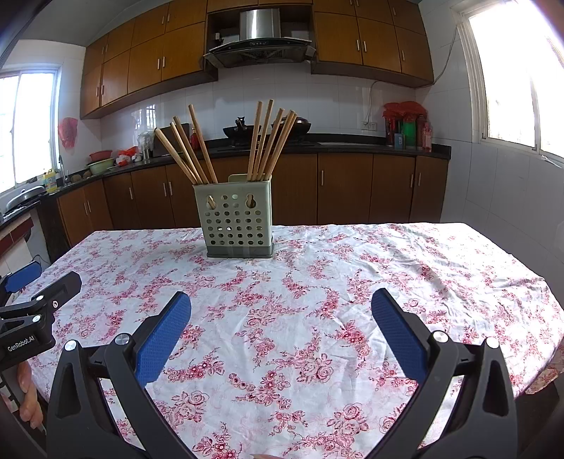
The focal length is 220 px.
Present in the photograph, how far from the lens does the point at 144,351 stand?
6.0 centimetres

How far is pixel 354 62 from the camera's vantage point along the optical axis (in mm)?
1301

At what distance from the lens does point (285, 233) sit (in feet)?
1.620

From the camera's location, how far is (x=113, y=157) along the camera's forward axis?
6.151ft

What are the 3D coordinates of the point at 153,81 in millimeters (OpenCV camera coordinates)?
(-1121, -1301, 1332)

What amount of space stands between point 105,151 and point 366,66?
269.3 cm

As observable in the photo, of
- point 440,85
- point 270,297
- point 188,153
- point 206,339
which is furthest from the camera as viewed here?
point 440,85

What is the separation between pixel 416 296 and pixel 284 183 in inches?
52.45

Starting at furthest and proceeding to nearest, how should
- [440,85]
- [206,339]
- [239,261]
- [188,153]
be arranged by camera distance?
[440,85]
[239,261]
[188,153]
[206,339]

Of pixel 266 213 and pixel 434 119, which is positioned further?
pixel 434 119

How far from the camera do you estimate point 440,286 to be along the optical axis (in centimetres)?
27.7

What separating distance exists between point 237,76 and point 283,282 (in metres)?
2.081

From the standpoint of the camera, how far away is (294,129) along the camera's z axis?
61.05 inches

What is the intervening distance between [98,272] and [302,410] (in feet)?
1.508

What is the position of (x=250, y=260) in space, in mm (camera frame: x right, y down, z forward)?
(-58, 57, 397)

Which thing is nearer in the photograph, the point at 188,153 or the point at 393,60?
the point at 188,153

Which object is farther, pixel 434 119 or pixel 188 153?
pixel 434 119

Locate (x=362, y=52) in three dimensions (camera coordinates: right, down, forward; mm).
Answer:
(663, -1445, 1253)

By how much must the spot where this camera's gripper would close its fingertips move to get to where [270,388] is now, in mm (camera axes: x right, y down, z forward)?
(-12, 118, 42)

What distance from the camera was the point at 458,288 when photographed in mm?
268

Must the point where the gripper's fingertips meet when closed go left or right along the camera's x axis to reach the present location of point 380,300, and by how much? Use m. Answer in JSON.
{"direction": "right", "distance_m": 0.050}

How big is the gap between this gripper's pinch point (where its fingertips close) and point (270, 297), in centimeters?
18.3

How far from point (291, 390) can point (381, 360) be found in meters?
0.102

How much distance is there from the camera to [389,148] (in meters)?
1.535

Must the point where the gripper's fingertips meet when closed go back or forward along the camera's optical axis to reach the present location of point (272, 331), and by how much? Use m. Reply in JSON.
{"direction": "forward", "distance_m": 0.112}

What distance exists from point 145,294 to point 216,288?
0.412 feet

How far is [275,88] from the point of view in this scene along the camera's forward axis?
1.730 metres
